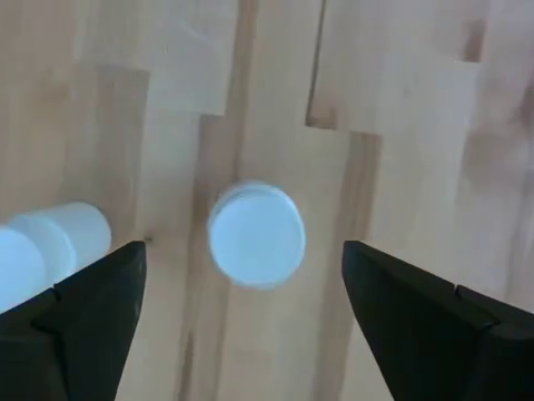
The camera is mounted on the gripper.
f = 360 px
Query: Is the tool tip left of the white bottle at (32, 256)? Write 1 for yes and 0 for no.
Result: 0
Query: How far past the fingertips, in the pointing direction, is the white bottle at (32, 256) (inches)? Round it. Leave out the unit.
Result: 1
